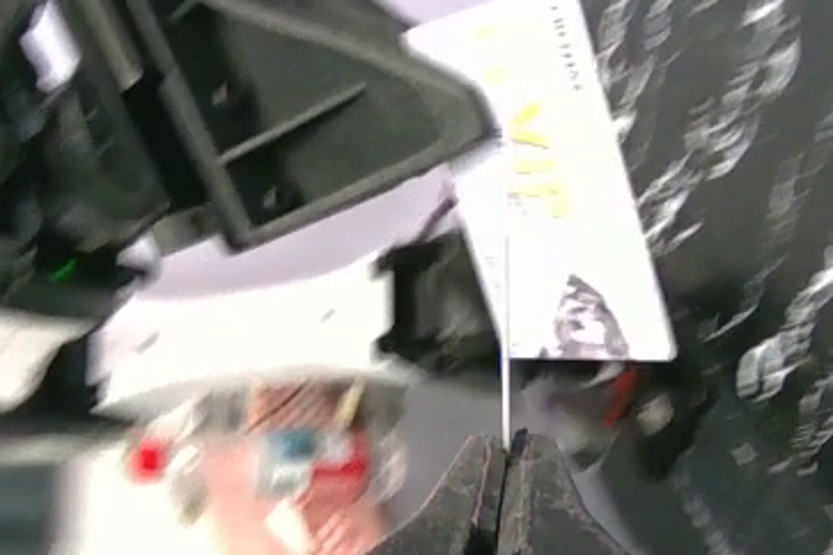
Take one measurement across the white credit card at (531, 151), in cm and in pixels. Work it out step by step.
Actual size ≈ 8.5 cm
Edge pixels: (487, 2), (594, 358)
Apparent size = √((594 − 487)² + (358 − 2)²) = 372 px
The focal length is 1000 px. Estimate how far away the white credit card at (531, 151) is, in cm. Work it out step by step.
Depth = focal length × actual size ÷ apparent size = 1000 × 8.5 ÷ 372 = 22.8 cm
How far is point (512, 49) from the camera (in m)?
0.23
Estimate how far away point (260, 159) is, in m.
0.26
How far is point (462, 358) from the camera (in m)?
0.52
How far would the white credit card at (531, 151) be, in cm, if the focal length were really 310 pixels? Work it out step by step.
Depth = focal length × actual size ÷ apparent size = 310 × 8.5 ÷ 372 = 7.1 cm
